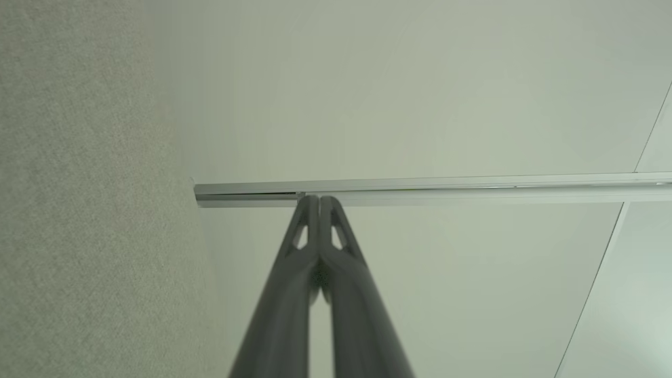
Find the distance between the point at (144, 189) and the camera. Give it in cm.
Around 28.0 centimetres.
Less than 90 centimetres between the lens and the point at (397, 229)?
Yes.
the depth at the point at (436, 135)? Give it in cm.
61.0 centimetres from the camera.
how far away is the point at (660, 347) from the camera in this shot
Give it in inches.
Roughly 32.0 inches.
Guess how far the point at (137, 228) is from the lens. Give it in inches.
Roughly 10.5 inches.
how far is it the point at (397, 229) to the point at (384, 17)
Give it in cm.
It's about 40.2 centimetres.
